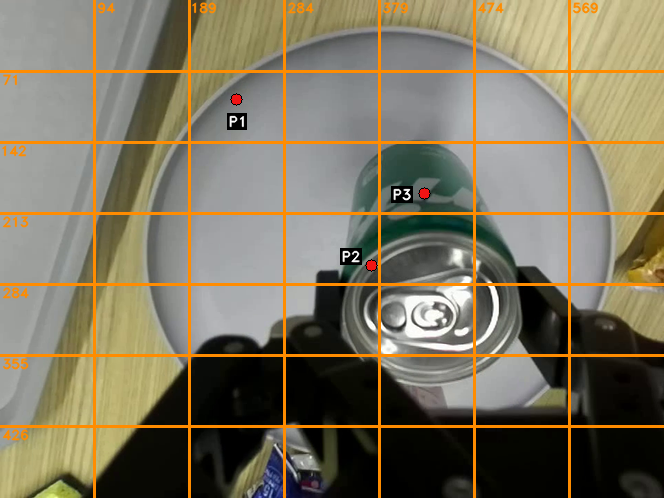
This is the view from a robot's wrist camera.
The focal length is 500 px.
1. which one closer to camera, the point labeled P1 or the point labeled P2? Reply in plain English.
In the comparison between the point labeled P1 and the point labeled P2, the closer to the camera is the point labeled P2.
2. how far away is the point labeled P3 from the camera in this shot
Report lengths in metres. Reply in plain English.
In this image, the depth of the point labeled P3 is roughly 0.166 m.
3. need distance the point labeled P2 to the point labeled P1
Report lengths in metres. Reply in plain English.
The segment joining the point labeled P2 and the point labeled P1 has a length of 0.148 m.
